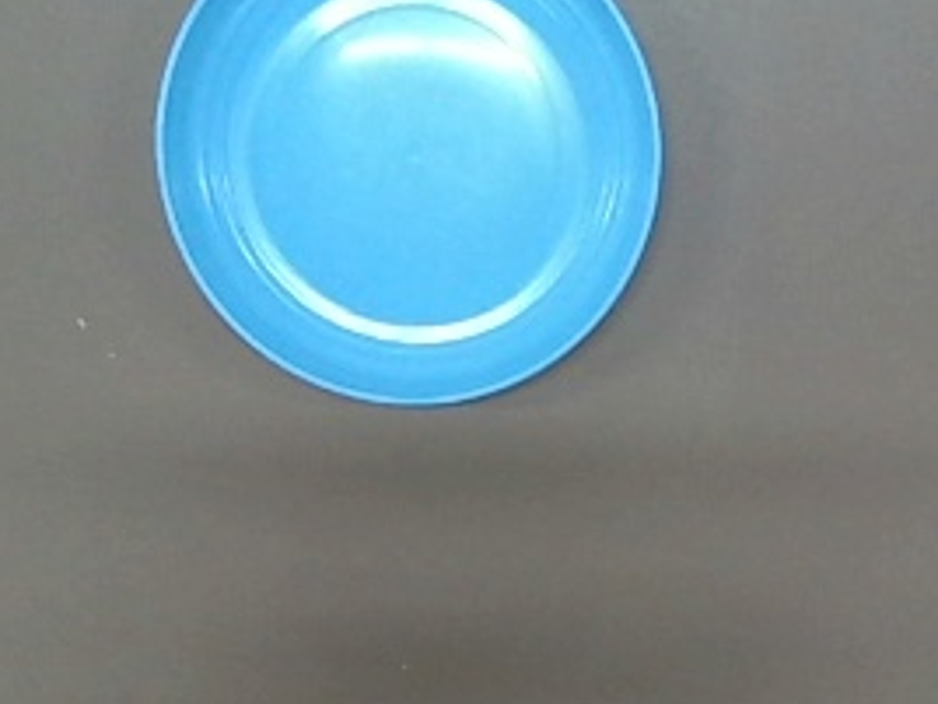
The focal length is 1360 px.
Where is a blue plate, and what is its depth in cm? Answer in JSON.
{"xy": [411, 131], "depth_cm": 54.9}
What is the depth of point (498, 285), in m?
0.561
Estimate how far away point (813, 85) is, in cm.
54.8
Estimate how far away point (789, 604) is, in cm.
59.7
